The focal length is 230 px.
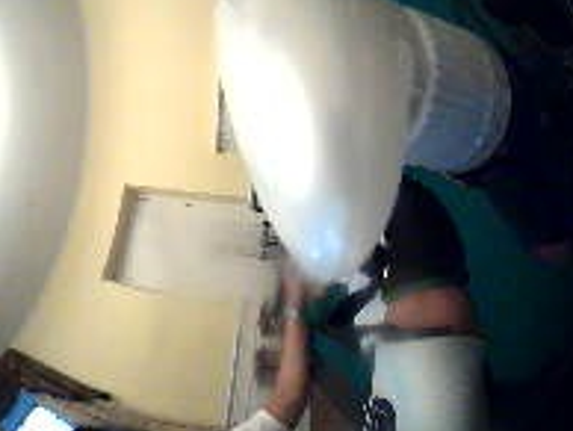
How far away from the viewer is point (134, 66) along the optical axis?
2.320 metres

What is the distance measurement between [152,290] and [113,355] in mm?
941

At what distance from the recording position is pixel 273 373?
7.307 ft

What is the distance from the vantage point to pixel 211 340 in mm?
2393

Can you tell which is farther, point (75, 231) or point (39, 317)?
point (75, 231)

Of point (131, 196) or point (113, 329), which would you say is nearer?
point (113, 329)

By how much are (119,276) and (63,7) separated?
422.8cm

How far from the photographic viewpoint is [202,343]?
2.345 meters

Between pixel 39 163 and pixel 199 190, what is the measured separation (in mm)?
2439

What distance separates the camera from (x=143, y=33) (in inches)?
84.14

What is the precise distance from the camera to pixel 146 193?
3.156 metres

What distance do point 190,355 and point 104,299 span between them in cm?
129.7

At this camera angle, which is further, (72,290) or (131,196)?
(131,196)

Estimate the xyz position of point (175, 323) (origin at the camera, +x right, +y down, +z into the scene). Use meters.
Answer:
(-1.210, 1.335, 2.409)

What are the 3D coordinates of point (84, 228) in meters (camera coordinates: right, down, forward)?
(-3.056, 0.369, 2.679)

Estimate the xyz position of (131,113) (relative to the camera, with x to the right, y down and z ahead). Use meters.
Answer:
(-2.224, -1.447, 2.584)

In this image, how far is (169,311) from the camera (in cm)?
247.6

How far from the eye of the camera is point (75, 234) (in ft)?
8.554

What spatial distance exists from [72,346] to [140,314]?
0.956m

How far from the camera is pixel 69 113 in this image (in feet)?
6.967

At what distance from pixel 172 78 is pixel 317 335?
3.381 meters
